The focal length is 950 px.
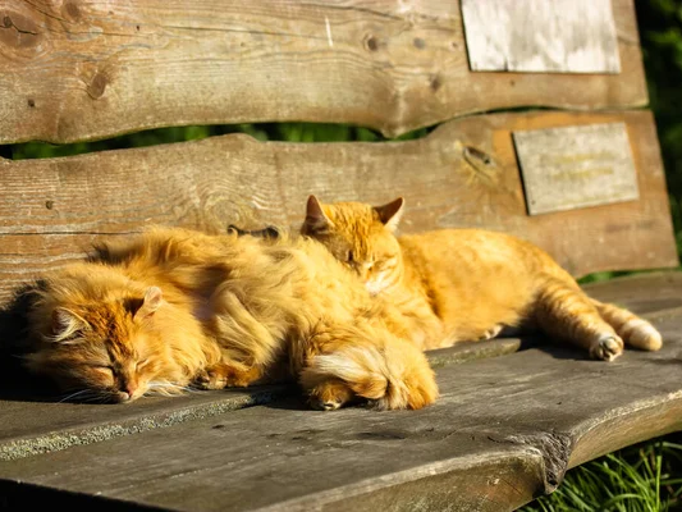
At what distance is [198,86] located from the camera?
3.45 m

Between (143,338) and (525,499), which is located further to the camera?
(143,338)

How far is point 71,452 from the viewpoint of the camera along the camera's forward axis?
7.31 ft

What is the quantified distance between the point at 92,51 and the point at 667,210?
327 cm

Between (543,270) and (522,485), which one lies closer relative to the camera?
(522,485)

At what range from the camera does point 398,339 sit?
277cm

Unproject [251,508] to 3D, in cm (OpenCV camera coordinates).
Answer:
(-17, 47, 176)

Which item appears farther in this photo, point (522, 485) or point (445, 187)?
point (445, 187)

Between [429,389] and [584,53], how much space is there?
8.98 feet

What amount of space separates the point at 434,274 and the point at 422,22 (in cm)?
121

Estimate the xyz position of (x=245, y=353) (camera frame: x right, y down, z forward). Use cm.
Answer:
(-29, 29, 285)

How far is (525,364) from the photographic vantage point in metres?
3.26

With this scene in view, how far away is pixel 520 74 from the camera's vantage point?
457 centimetres

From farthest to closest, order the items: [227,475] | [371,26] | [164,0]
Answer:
[371,26] > [164,0] > [227,475]

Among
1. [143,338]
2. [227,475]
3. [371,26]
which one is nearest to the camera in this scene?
[227,475]

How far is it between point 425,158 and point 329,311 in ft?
4.92

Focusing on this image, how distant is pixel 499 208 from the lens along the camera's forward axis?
443 cm

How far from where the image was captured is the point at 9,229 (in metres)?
2.95

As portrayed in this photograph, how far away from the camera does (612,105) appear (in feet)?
16.3

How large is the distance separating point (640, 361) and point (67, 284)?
193cm

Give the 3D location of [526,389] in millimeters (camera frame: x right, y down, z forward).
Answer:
(558, 402, 2857)

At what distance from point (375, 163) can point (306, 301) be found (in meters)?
1.26

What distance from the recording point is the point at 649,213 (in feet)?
16.5
